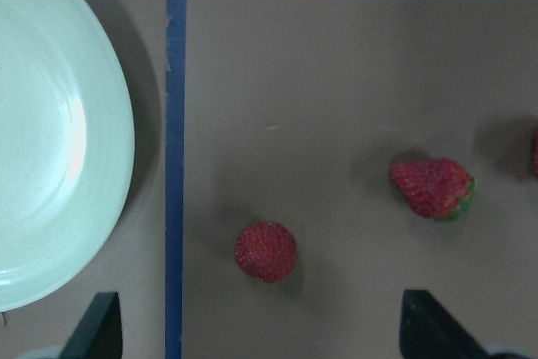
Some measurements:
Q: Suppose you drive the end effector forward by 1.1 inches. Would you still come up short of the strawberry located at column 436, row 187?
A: Yep.
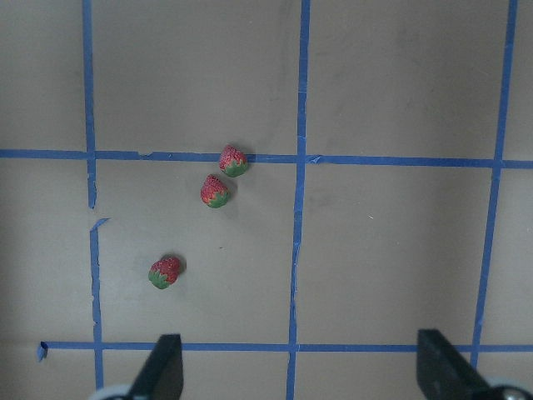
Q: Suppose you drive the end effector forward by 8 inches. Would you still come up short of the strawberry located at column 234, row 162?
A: Yep.
